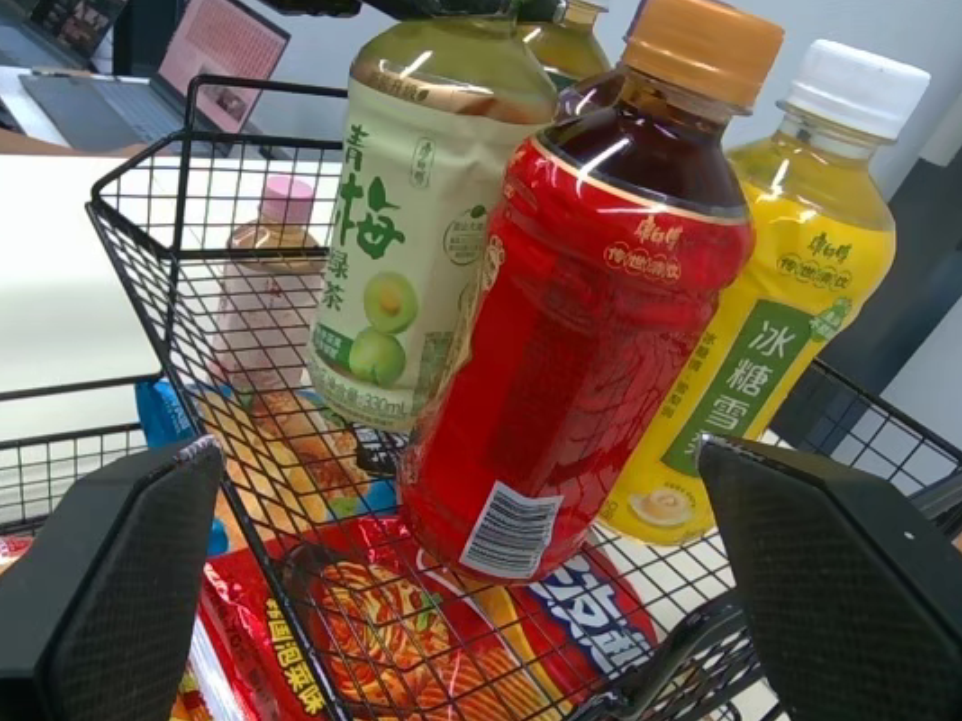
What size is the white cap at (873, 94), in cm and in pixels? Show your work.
Actual size ≈ 2.8 cm
Edge pixels: (801, 70), (914, 108)
Size in pixels = √((914 - 801)² + (108 - 70)²) = 119 px
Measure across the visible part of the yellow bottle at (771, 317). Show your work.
Actual size ≈ 14.3 cm
Edge pixels: (691, 539), (867, 52)
Size in pixels = √((867 - 691)² + (539 - 52)²) = 518 px
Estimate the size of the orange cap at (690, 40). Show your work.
Actual size ≈ 2.8 cm
Edge pixels: (637, 21), (767, 69)
Size in pixels = √((767 - 637)² + (69 - 21)²) = 139 px
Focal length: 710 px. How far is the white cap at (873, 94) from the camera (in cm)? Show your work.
Distance = focal length × actual size / size in pixels = 710 × 2.8 / 119 = 16.7 cm
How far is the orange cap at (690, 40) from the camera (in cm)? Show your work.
Distance = focal length × actual size / size in pixels = 710 × 2.8 / 139 = 14.3 cm
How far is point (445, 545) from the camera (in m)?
0.197
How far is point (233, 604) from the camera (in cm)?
25.6
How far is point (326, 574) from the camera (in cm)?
28.0
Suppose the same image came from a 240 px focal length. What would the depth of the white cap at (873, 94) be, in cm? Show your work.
Distance = focal length × actual size / size in pixels = 240 × 2.8 / 119 = 5.6 cm
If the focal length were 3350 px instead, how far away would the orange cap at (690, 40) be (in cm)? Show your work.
Distance = focal length × actual size / size in pixels = 3350 × 2.8 / 139 = 67.5 cm
